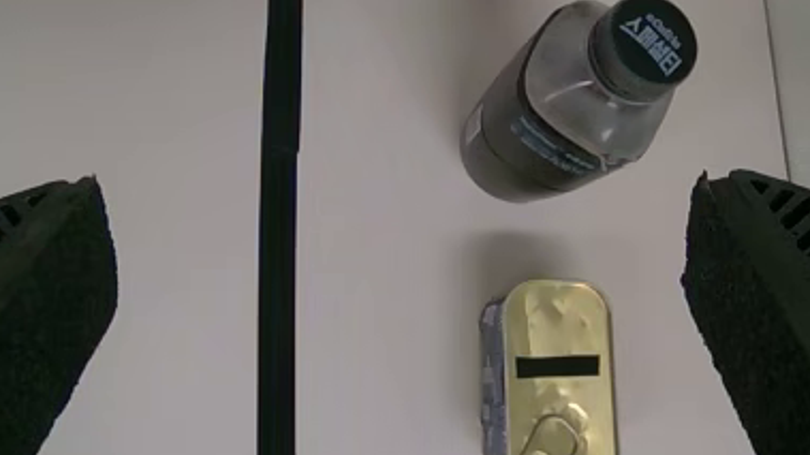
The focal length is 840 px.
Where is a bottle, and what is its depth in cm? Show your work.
Position in the image: (575, 107)
Edges: (520, 49), (643, 151)
Size in the image = √((643 − 520)² + (151 − 49)²) = 160 px
Real size ≈ 6.9 cm
Distance = focal length × real size ÷ size in the image = 840 × 6.9 ÷ 160 = 36.2 cm
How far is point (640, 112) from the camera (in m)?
0.34
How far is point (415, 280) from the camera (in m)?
0.44
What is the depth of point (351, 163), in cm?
44.7
